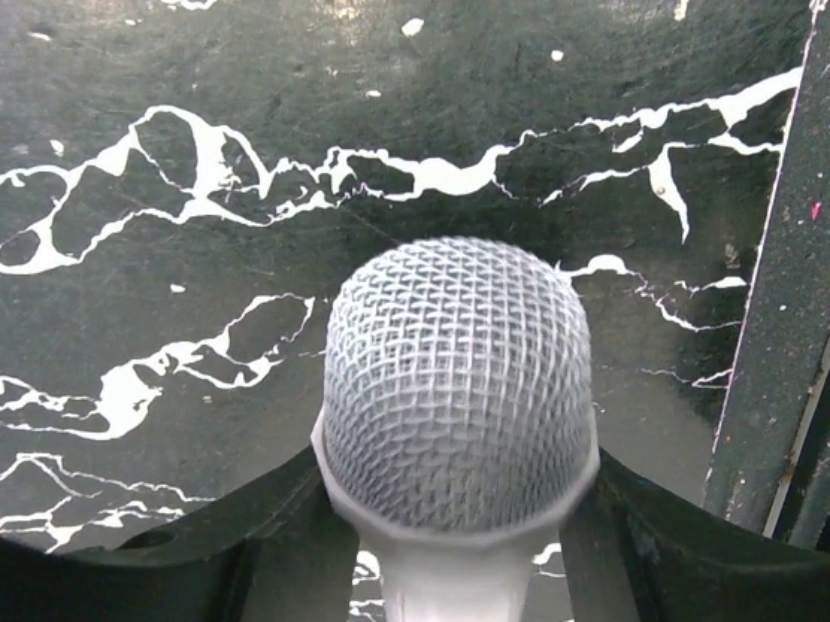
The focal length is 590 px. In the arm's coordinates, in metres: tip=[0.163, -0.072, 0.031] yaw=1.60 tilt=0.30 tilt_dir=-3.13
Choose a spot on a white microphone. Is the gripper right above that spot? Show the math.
White microphone: at (456, 431)
Where the gripper would land: (459, 434)
Offset right in the picture ≈ 0.000 m
Offset up in the picture ≈ 0.029 m
Picture right, in the arm's axes = (cos(yaw), sin(yaw)) = (cos(1.60), sin(1.60)) = (-0.029, 1.000)
Picture up, in the arm's axes = (-sin(yaw), cos(yaw)) = (-1.000, -0.029)
Move = offset right × picture right + offset up × picture up = 0.000 × (-0.029, 1.000) + 0.029 × (-1.000, -0.029) = (-0.029, -0.001) m
Target = tip + move = (0.163, -0.072) + (-0.029, -0.001) = (0.134, -0.073) m
Distance to move = √((-0.029)² + (-0.001)²) = 0.029 m
Lined up (within 0.02 m)? 0.029 ≥ 0.02, so no
